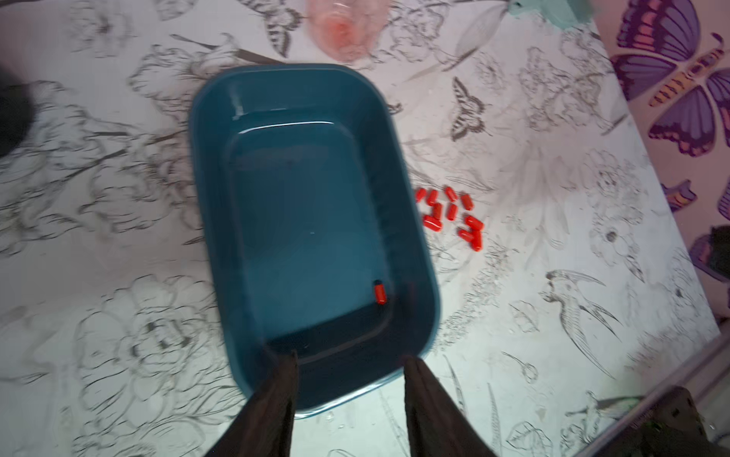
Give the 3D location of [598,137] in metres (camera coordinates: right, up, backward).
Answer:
(0.378, 0.139, -0.437)

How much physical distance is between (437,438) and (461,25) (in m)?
0.457

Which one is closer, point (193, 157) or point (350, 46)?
point (193, 157)

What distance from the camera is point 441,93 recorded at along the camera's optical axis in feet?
1.112

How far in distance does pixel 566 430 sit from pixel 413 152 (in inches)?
14.03

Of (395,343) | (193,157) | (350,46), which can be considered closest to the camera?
(193,157)

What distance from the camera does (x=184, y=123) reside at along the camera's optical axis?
0.230 m

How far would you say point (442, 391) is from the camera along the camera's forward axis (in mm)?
78

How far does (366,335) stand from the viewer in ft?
0.830

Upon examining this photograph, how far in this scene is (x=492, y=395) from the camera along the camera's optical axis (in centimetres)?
29.4

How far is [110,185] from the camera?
0.203 metres

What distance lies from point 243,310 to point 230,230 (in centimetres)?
6.7

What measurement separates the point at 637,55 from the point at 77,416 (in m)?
0.857

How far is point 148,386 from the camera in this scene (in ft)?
0.629

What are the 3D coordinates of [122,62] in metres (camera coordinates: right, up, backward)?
(-0.219, 0.140, -0.219)

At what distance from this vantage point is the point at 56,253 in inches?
7.28

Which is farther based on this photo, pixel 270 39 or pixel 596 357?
pixel 596 357

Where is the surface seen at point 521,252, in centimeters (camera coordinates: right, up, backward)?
(20.0, -2.9, -34.2)

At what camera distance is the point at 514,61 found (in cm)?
39.7

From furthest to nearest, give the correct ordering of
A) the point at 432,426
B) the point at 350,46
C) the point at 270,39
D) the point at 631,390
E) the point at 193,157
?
1. the point at 631,390
2. the point at 350,46
3. the point at 270,39
4. the point at 193,157
5. the point at 432,426

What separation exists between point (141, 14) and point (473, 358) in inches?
18.41

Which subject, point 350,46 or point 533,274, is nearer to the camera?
point 350,46

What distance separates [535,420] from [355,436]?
0.714ft
